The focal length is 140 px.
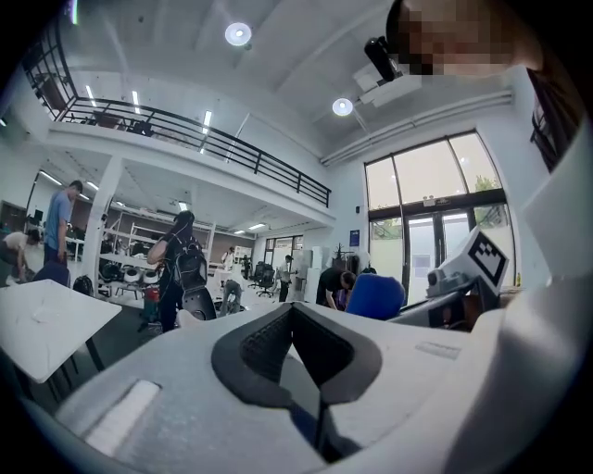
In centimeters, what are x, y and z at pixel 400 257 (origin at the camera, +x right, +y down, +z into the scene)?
(261.9, 55.5, 292.9)

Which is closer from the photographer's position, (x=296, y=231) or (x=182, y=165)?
(x=182, y=165)

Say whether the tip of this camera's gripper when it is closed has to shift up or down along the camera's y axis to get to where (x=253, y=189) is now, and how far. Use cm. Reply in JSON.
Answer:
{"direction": "up", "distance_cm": 101.4}

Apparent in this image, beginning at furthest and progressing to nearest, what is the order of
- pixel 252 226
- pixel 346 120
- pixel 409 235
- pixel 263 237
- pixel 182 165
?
pixel 263 237 → pixel 252 226 → pixel 346 120 → pixel 409 235 → pixel 182 165

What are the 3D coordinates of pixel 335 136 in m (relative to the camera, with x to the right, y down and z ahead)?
(1.481, -3.554, 4.268)

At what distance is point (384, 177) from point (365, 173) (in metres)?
0.60

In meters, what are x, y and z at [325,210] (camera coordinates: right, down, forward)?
(0.932, -0.746, 4.071)

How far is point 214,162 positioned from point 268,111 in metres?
2.64

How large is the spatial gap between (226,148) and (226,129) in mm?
957

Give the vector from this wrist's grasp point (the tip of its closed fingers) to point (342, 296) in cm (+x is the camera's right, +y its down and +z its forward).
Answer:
(114.1, 142.6, 298.2)

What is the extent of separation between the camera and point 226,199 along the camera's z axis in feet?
11.35

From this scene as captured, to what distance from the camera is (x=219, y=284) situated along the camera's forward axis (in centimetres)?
434.7

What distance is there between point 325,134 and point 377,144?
5.980ft

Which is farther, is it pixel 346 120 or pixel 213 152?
pixel 346 120

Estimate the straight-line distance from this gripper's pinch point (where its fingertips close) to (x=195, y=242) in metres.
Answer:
1.40

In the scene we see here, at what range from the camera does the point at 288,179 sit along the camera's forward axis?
3.48 m

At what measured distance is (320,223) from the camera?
422.0cm

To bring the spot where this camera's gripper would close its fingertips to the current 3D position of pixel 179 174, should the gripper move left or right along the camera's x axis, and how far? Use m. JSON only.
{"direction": "left", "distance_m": 2.037}

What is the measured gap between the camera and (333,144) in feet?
14.97

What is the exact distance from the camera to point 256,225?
5.15 meters

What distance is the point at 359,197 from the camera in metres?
3.80

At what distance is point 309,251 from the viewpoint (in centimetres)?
451.3

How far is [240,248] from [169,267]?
549.6cm

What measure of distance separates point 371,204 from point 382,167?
127.0 cm

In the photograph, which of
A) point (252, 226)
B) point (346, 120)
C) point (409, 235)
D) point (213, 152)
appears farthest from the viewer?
point (252, 226)

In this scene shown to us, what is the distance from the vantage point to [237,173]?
97.03 inches
